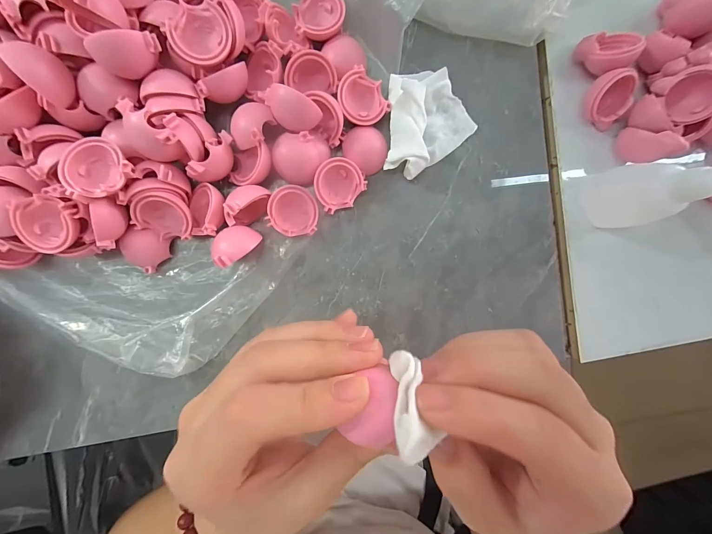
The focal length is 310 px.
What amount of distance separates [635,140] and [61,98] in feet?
1.060

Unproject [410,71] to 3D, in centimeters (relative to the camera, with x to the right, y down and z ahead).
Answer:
(3.4, -12.4, 19.6)

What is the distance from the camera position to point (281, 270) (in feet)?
0.642

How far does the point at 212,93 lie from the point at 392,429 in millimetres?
184

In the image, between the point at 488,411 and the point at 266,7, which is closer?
the point at 488,411

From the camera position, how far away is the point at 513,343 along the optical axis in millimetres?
118

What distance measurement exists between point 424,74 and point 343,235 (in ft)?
0.366

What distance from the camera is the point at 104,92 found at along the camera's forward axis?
15.9 cm

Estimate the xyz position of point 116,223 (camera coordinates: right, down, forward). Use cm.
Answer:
(-12.9, -2.3, 16.5)

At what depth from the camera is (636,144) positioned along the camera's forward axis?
0.192 m

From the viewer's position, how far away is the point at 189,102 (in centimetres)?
16.2

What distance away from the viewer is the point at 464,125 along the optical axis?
199mm

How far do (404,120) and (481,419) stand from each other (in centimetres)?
15.7

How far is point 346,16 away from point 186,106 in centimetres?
10.5

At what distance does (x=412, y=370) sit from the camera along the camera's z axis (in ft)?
0.356

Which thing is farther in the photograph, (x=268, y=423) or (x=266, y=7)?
(x=266, y=7)

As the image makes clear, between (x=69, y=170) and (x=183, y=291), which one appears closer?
(x=69, y=170)

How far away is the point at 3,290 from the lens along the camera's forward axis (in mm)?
179

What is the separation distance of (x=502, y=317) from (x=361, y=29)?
7.93 inches

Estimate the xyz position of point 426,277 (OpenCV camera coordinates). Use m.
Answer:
(0.047, 0.007, 0.206)

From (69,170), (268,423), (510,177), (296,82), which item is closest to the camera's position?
(268,423)

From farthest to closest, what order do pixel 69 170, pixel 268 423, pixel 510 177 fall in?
pixel 510 177 → pixel 69 170 → pixel 268 423

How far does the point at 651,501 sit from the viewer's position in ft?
3.282
